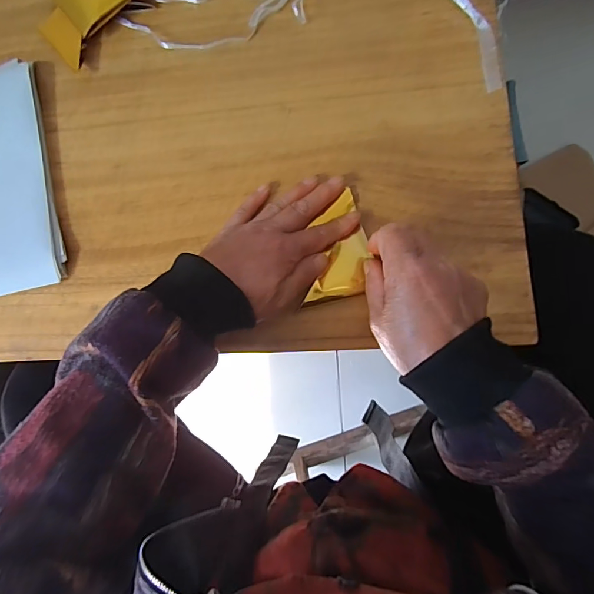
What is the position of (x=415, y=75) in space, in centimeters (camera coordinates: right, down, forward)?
(10.0, -19.1, 37.2)

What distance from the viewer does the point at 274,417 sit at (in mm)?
822

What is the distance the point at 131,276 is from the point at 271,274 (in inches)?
5.57

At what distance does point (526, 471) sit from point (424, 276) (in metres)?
0.121

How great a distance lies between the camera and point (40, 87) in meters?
0.387

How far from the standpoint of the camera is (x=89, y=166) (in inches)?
14.82

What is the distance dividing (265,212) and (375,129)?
0.119 m

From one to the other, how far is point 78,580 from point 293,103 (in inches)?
14.70

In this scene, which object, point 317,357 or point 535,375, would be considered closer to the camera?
point 535,375

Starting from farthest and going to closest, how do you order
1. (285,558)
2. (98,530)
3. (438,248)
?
(438,248) → (285,558) → (98,530)

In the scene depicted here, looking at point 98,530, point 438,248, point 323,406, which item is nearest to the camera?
point 98,530

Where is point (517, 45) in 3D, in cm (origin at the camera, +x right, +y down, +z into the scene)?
(47.2, -54.5, 95.4)

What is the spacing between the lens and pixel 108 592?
0.255 m

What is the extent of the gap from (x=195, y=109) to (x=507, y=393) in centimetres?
33.0

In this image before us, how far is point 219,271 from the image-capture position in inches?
11.53

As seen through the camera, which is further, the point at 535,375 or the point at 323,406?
the point at 323,406

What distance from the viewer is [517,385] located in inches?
10.73

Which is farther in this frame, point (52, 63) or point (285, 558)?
point (52, 63)

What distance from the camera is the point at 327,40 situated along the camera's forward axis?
0.376 meters

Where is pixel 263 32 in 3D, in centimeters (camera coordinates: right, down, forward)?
(-3.1, -24.3, 37.9)

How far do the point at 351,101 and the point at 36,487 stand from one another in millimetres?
363

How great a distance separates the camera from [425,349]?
0.946 feet

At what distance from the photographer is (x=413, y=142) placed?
14.37 inches
